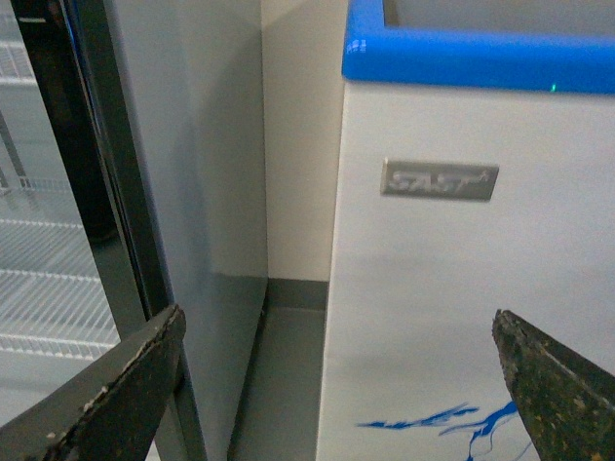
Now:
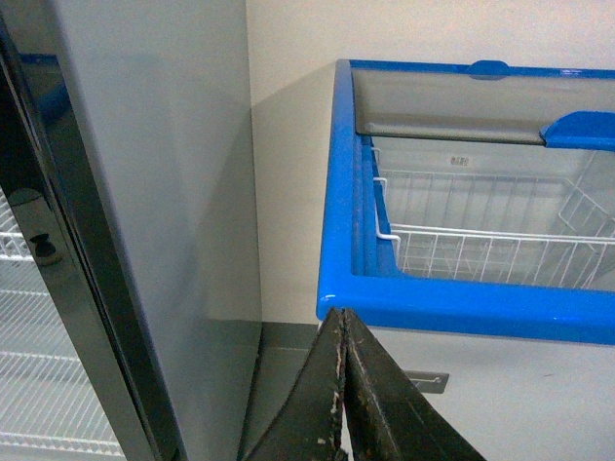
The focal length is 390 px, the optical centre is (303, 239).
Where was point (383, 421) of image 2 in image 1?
on the gripper
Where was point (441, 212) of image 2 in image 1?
hidden
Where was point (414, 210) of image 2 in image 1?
hidden
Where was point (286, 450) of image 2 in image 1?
on the gripper
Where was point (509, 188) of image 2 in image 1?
hidden
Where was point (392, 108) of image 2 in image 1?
hidden
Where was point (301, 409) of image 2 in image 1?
on the gripper
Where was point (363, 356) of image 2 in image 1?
on the gripper
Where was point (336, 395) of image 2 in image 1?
on the gripper
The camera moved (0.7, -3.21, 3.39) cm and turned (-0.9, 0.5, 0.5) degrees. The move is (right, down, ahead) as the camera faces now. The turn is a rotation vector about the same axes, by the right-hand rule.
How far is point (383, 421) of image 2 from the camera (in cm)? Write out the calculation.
Match in image 1: it moves with the camera, so can't triangulate
Depth ≈ 6.4 cm
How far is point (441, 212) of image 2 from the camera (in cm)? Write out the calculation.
Match in image 1: hidden, so can't triangulate
Depth ≈ 81.6 cm
